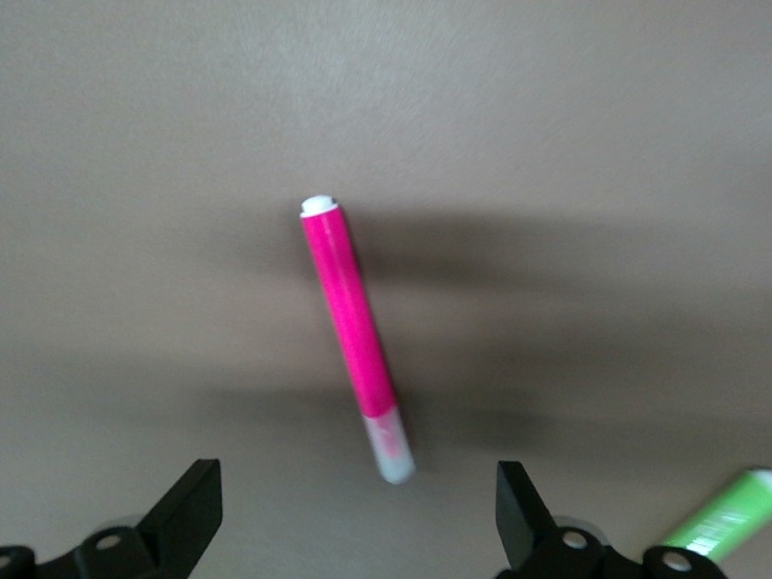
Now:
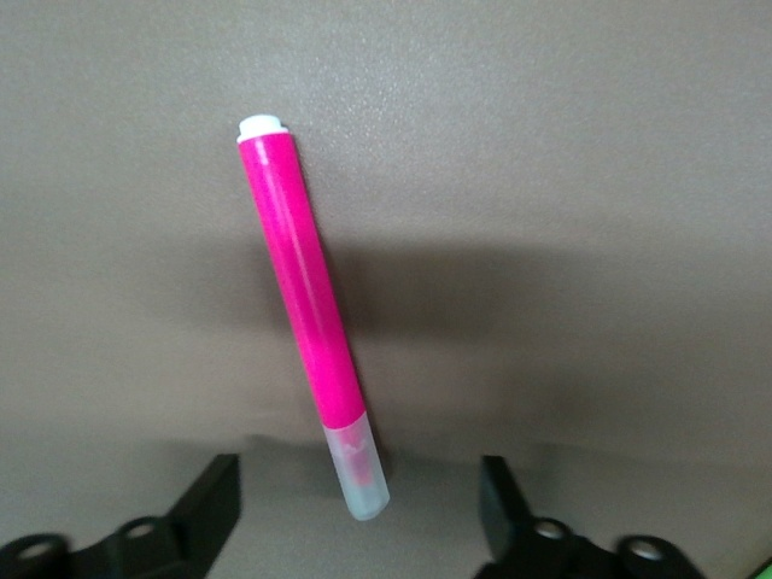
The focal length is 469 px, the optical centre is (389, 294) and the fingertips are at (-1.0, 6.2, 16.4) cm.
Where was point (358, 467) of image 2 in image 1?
[389, 444]
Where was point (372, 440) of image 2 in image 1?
[398, 418]
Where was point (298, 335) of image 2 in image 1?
[346, 351]
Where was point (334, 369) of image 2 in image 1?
[372, 372]
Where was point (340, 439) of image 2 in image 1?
[376, 425]
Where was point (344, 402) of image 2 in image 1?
[379, 396]
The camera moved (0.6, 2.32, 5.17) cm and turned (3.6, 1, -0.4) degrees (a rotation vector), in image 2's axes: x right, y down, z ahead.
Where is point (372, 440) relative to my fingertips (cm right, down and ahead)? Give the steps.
Same point in image 1: (398, 418)
Lens distortion: small
Without the rotation = (398, 418) rotated by (-3.6, -1, 0.4) degrees = (389, 450)
Shift in x = 389 − 372 = 17 px
Pixels from centre = 389 − 389 = 0 px
Depth = (focal length × move right − pixels from centre × move ahead) ÷ shift = (469 × 0.6 − 0 × 5.17) ÷ 17 = (281.4 − 0) ÷ 17 = 281.4 ÷ 17 = 16.6 cm
Right of the camera = (x − centre x) × depth ÷ focal length = (372 − 389) × 16.6 ÷ 469 = -0.6 cm
Down from the camera = (y − centre y) × depth ÷ focal length = (440 − 294) × 16.6 ÷ 469 = 5.2 cm
From the fingertips = (right, down, depth) − fingertips = (-0.6, 5.2, 16.6) − (-1.0, 6.2, 16.4) = (0.4, -1.0, 0.2) cm
Between the fingers? maybe
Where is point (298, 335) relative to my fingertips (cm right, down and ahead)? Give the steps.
Same point in image 1: (346, 351)
Lens distortion: small
Without the rotation = (346, 351) rotated by (-3.6, -1, 0.4) degrees = (337, 381)
Shift in y = 381 − 335 = 46 px
Pixels from centre = 381 − 294 = 87 px
Depth = (focal length × move down − pixels from centre × move ahead) ÷ shift = (469 × 2.32 − 87 × 5.17) ÷ 46 = (1088.08 − 449.79) ÷ 46 = 638.29 ÷ 46 = 13.9 cm
Right of the camera = (x − centre x) × depth ÷ focal length = (298 − 389) × 13.9 ÷ 469 = -2.7 cm
Down from the camera = (y − centre y) × depth ÷ focal length = (335 − 294) × 13.9 ÷ 469 = 1.2 cm
From the fingertips = (right, down, depth) − fingertips = (-2.7, 1.2, 13.9) − (-1.0, 6.2, 16.4) = (-1.7, -5.0, -2.5) cm
Between the fingers? no
